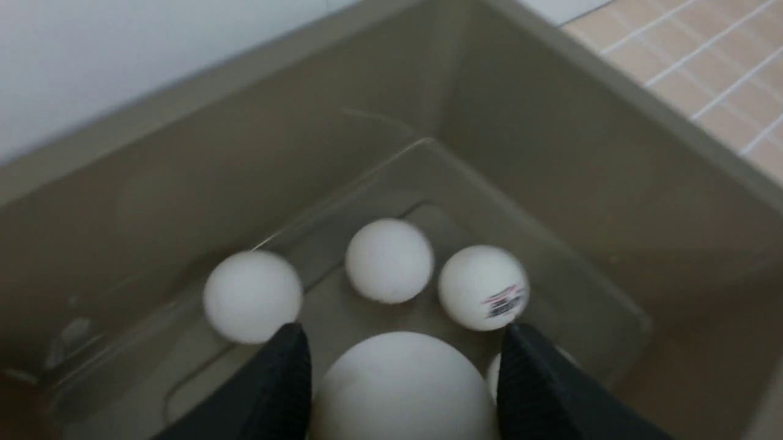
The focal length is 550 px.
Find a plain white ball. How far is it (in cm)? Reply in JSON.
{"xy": [389, 258], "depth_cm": 25.8}
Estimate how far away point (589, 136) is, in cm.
26.9
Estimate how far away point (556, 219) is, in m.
0.307
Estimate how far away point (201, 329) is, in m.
0.255
